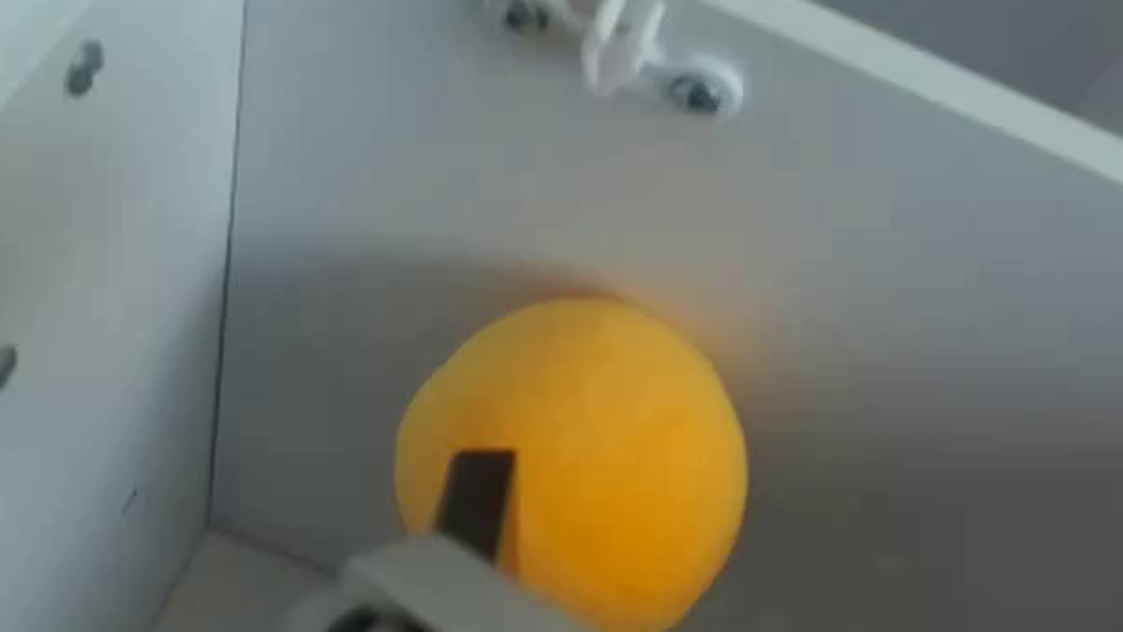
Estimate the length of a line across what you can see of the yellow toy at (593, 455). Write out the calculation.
Actual size ≈ 6.4 cm
Endpoints: (435, 370), (739, 534)
Apparent size = sqrt((739 - 435)^2 + (534 - 370)^2) = 345 px
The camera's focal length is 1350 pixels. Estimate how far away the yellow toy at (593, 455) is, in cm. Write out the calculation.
Distance from the camera = focal length * actual size / apparent size = 1350 * 6.4 / 345 = 25.0 cm
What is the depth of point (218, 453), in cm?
37.3
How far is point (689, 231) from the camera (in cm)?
24.2
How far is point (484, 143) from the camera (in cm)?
23.9
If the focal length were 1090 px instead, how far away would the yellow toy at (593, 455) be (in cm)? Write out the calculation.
Distance from the camera = focal length * actual size / apparent size = 1090 * 6.4 / 345 = 20.2 cm
